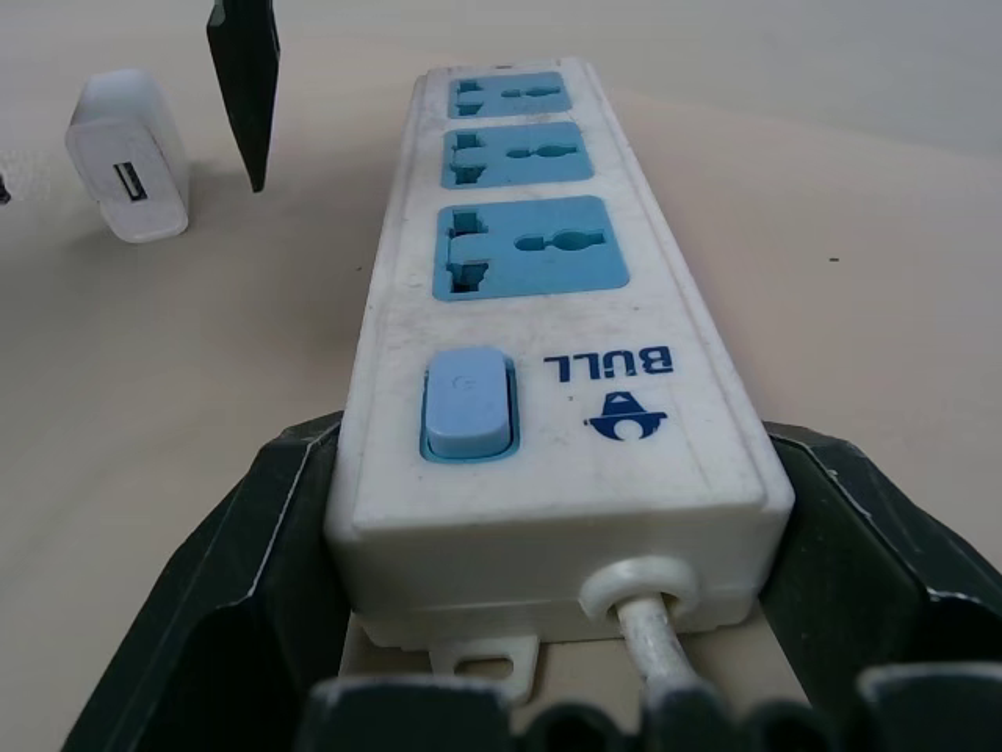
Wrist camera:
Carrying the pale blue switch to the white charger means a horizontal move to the left in the frame.
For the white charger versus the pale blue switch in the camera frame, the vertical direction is up.
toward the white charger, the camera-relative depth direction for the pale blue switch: farther
